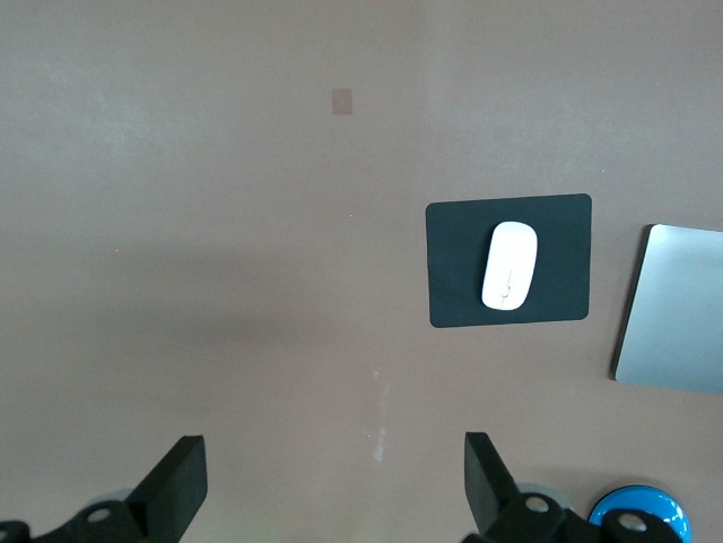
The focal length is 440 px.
**The point at (299, 319) is how far from the camera? Reply in plain English.**
The distance between the camera and the point at (299, 319) comes out to 57.8 centimeters.

**Which is at a greater distance from the camera, the point at (175, 448) or the point at (421, 146)? Reply in plain English.**
Between the point at (175, 448) and the point at (421, 146), the object deeper in the scene is the point at (421, 146).

**Which of the two, the point at (494, 49) or the point at (93, 353), is further from the camera? Reply in plain English.**
Of the two, the point at (494, 49) and the point at (93, 353), the farther is the point at (93, 353).

**From this vantage point, how far off is the point at (137, 76)? Reply in plain English.**
The z-distance from the camera to the point at (137, 76) is 52.5 centimeters.

**What's the distance to the point at (212, 174) from the camera position? Reply in plain English.**
From the lens, the point at (212, 174) is about 54.6 centimeters away.

**Determine the distance from the point at (299, 319) to the point at (175, 448). Reply in plain English.**
Measured in 3D, the distance from the point at (299, 319) to the point at (175, 448) is 43.9 centimeters.

**From the point at (212, 174), how far is the point at (494, 49)? Reply in plain English.**
The point at (212, 174) and the point at (494, 49) are 37.1 centimeters apart.

